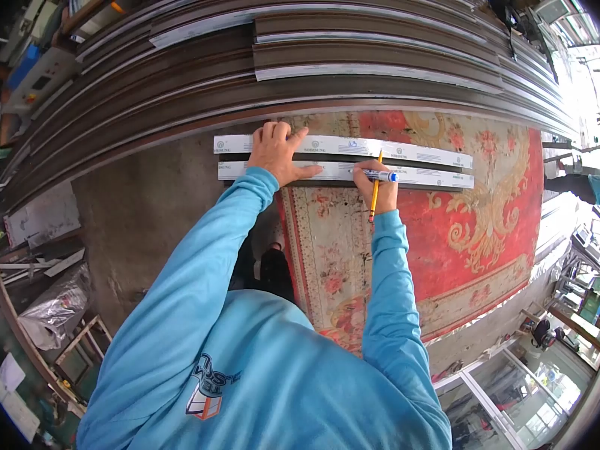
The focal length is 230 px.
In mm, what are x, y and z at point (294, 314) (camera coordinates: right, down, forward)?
(-12, 211, 513)

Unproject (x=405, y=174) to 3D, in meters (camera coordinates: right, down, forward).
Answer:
(0.251, -0.118, 0.495)

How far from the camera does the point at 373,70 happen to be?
1.244 ft

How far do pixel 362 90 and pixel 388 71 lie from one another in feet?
0.254

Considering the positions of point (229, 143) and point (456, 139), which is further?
point (456, 139)

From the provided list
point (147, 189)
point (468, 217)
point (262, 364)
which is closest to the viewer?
point (262, 364)

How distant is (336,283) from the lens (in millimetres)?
610

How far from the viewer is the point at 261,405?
7.39 inches

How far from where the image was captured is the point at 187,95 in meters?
0.388

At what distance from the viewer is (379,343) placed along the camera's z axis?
37.0 centimetres

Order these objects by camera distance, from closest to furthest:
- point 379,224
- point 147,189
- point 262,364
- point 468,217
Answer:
point 262,364 < point 379,224 < point 468,217 < point 147,189

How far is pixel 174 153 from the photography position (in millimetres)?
1111

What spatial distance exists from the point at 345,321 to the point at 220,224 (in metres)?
0.498

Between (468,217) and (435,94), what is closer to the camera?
(435,94)

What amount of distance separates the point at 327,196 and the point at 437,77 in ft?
1.354

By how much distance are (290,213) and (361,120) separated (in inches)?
11.52

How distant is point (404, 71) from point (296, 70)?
0.235m

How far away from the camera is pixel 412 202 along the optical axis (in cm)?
57.4

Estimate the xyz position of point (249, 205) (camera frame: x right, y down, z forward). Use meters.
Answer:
(-0.085, -0.033, 0.380)

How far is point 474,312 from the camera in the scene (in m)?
0.701

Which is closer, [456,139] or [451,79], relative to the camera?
[451,79]

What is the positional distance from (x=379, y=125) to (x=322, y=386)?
0.570m

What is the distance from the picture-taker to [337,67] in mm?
364
